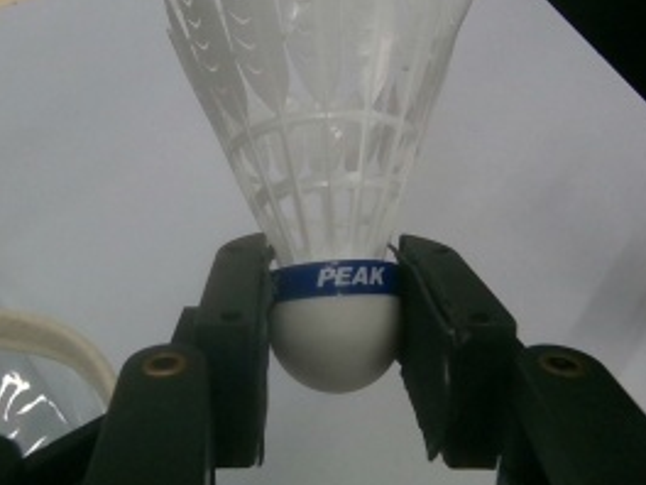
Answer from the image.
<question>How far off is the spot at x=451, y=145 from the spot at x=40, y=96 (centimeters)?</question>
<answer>~27.5 cm</answer>
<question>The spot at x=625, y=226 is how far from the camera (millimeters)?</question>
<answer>Close to 426 mm.</answer>
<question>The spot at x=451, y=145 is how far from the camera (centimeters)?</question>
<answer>39.4 cm or so.</answer>
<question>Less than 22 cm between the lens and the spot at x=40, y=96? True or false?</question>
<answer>false</answer>
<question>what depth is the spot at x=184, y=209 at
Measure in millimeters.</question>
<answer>Maybe 304 mm.</answer>
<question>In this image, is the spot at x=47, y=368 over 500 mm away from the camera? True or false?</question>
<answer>false</answer>
